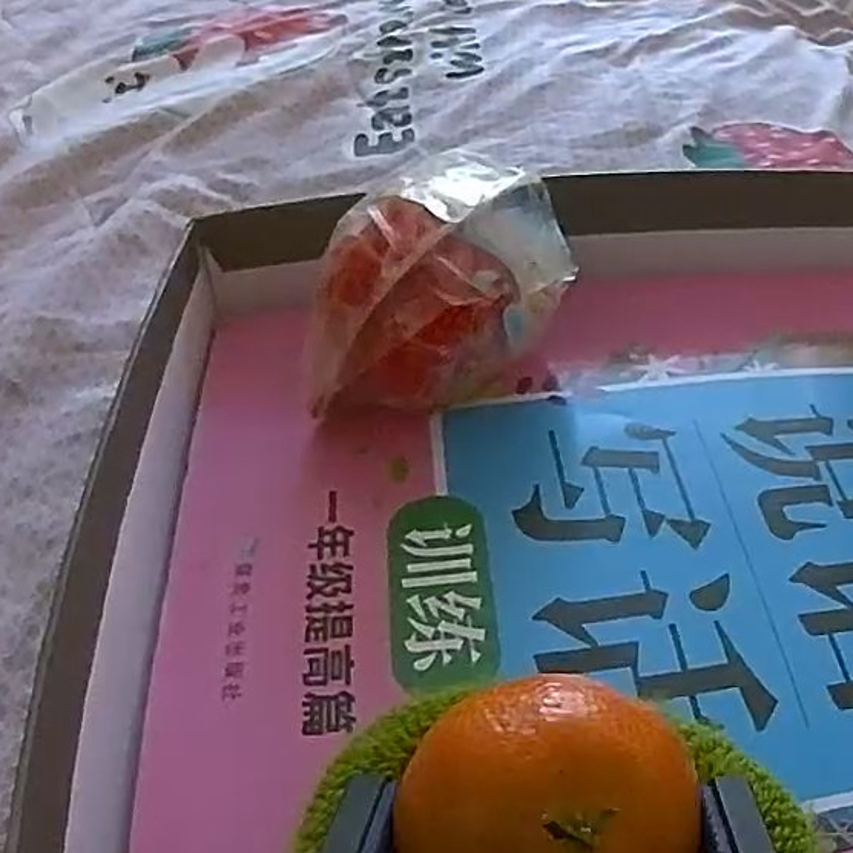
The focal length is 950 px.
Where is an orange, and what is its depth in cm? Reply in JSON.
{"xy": [551, 797], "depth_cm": 10.2}
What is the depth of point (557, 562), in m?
0.187
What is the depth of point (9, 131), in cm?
32.2
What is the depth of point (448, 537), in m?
0.192
